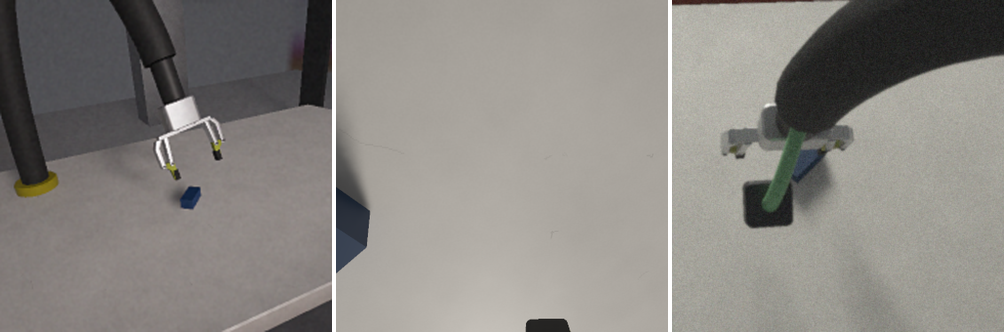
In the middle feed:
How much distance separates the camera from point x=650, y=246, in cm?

Its depth is about 18.4 cm.

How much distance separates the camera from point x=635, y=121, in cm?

Its depth is about 15.2 cm.

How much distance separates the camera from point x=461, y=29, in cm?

Its depth is about 12.6 cm.

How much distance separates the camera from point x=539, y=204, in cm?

Its depth is about 16.3 cm.

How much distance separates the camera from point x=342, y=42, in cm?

Its depth is about 12.2 cm.

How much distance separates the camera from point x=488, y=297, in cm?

Its depth is about 18.1 cm.

